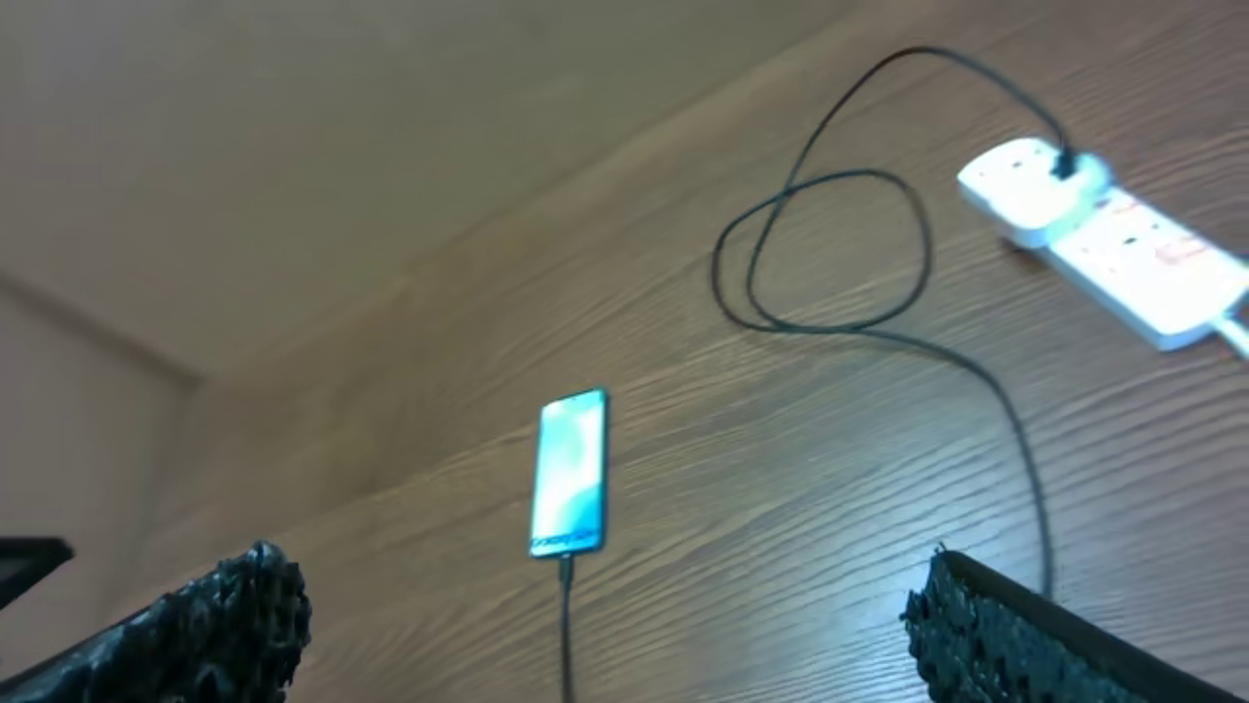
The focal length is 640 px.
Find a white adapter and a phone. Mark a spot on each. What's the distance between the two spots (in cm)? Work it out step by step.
White adapter: pixel (1152, 270), depth ≈ 41.2 cm
Phone: pixel (570, 471), depth ≈ 59.5 cm
Gap across the image ≈ 43.0 cm
Depth gap = 59.5 - 41.2 = 18.3 cm
Straight-line distance = √(gap across the image² + depth gap²) = √(43.0² + 18.3²) = 46.7 cm
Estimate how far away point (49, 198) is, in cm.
83.0
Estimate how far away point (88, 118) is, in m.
0.755
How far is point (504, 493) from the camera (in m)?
0.633
